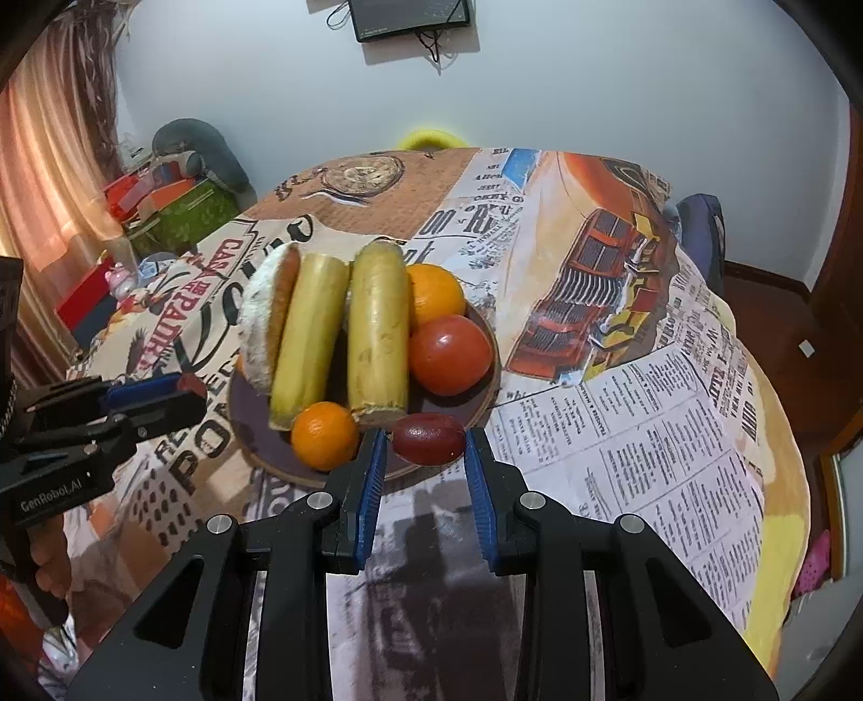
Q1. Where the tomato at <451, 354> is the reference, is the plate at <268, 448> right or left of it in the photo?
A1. Left.

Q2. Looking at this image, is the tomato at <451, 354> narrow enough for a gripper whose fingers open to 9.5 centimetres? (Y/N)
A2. Y.

